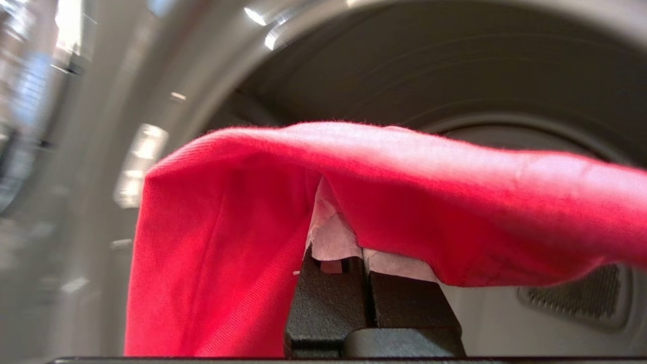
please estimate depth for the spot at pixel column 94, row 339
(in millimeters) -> 306 mm.
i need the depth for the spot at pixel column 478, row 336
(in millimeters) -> 679 mm.
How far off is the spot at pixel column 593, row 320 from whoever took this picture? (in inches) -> 22.5 in.
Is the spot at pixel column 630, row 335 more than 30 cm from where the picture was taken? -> Yes.
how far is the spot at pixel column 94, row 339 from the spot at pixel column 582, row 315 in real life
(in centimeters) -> 73.6 cm.
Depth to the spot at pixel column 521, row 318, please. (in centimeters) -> 63.6 cm.
